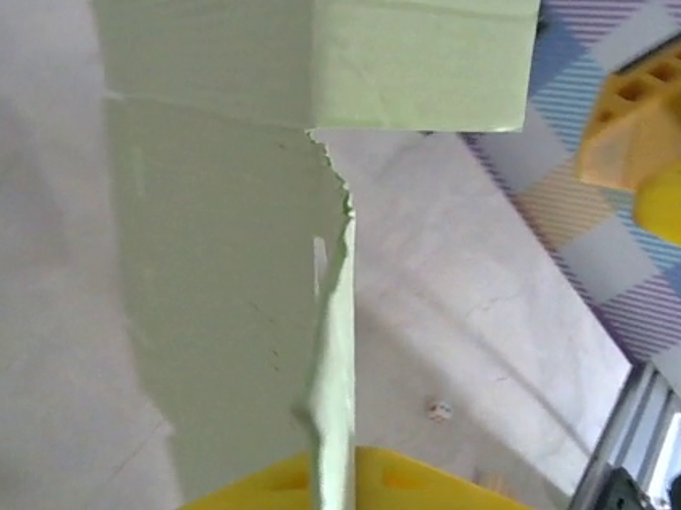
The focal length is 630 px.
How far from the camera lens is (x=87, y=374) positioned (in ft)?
1.17

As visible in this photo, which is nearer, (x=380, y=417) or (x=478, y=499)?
(x=478, y=499)

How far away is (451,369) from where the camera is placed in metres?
0.55

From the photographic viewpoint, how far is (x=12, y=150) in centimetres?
39.6

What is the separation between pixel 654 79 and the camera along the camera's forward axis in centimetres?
20.4

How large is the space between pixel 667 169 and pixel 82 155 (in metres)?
0.37

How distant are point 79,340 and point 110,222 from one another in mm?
87

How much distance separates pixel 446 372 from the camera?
0.55 meters

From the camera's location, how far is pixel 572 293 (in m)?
0.76

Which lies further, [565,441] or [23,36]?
[565,441]

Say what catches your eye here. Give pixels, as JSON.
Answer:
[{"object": "pale green card", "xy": [398, 18]}]

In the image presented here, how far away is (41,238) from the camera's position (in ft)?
1.24

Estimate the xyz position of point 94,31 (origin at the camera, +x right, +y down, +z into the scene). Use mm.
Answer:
(-193, -176, 491)

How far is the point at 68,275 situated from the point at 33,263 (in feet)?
0.07

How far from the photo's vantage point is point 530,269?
0.72 meters

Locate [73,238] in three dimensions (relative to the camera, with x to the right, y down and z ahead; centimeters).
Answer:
(-16.6, -1.0, 39.2)

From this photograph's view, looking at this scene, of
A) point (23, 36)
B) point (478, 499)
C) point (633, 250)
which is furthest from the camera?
point (633, 250)

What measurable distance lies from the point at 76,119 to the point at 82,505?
10.13 inches
